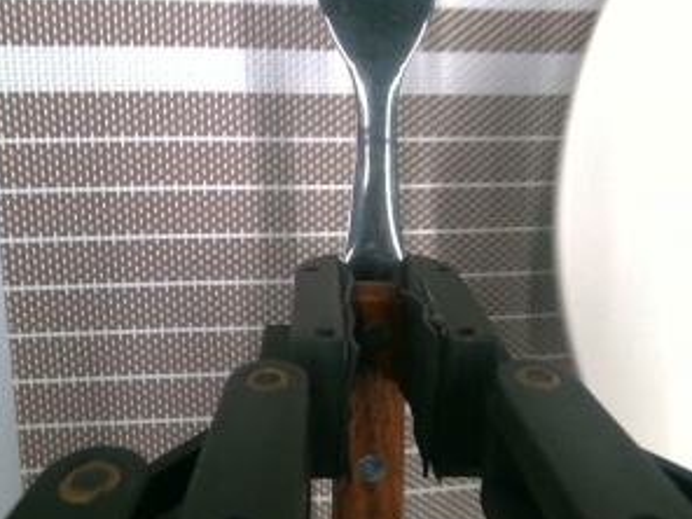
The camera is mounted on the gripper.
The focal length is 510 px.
Input: What's the distance to the fork seen at x=375, y=197 from the camera position, in centimetres?
Output: 9.8
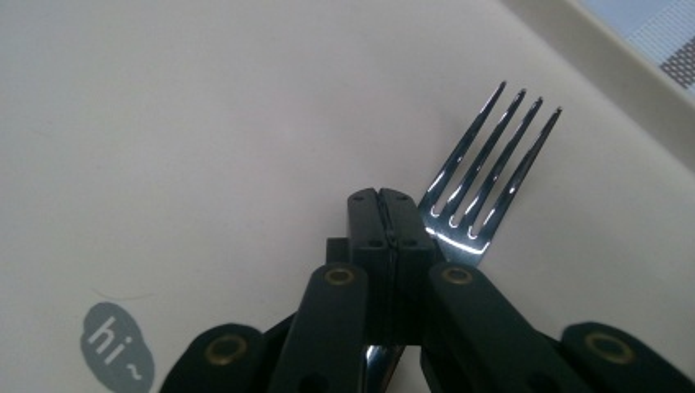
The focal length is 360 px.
Input: What's the distance to the metal fork seen at x=458, y=241 from the camera position, in centimetres?
Output: 9.5
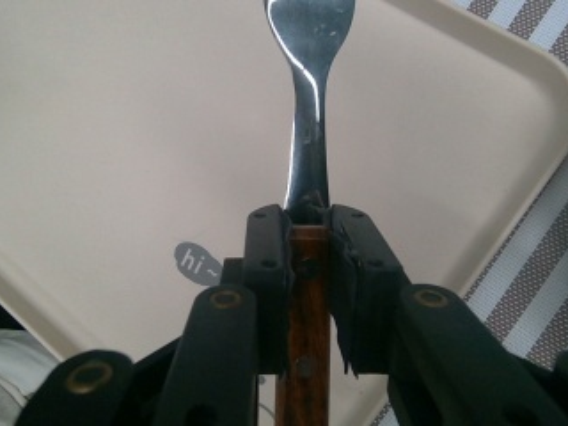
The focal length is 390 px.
Input: What's the distance to the spot at x=380, y=146 from the camera position, in centimetres?
Output: 20.2
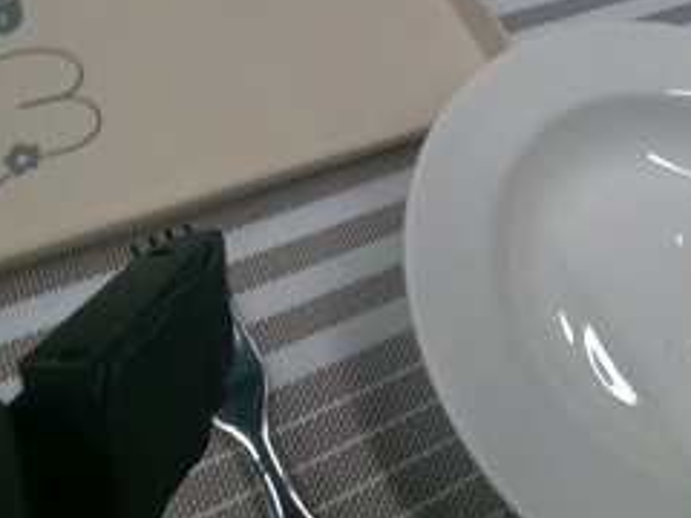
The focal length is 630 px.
Input: What's the distance to the spot at x=292, y=461 from the camera position, in centimetres?
Output: 19.2
